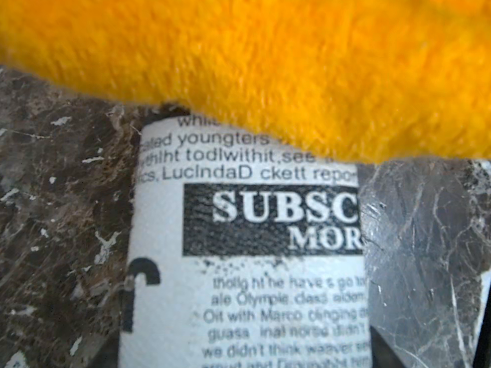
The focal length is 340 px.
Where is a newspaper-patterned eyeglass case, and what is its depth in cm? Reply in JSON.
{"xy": [248, 297], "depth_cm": 7.4}
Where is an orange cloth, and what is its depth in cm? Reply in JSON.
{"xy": [259, 13], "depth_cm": 7.3}
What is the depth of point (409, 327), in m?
0.169
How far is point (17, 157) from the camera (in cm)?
16.9
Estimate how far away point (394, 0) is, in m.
0.075
